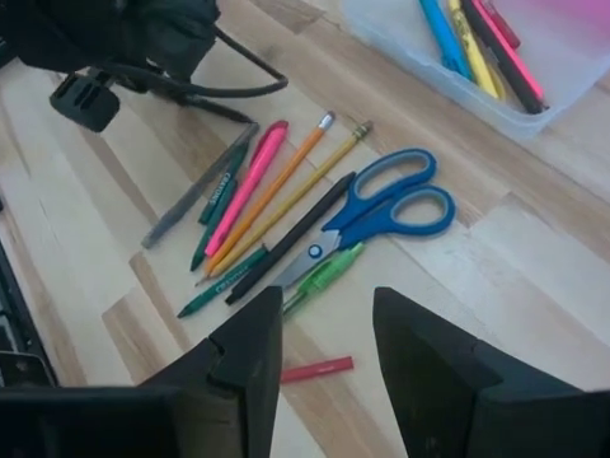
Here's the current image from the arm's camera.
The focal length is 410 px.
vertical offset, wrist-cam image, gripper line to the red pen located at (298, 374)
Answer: down 137 millimeters
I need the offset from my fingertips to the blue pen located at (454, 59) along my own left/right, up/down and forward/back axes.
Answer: right 127 millimeters, up 71 millimeters, forward 276 millimeters
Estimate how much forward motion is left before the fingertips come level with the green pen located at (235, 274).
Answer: 198 millimeters
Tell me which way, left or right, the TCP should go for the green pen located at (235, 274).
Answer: left
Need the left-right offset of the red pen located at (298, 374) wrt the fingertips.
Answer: left 5 millimeters
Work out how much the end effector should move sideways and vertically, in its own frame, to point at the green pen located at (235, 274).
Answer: left 53 millimeters, down 90 millimeters
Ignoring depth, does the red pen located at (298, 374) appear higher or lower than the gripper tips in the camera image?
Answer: lower
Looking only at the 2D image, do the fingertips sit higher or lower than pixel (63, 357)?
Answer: higher
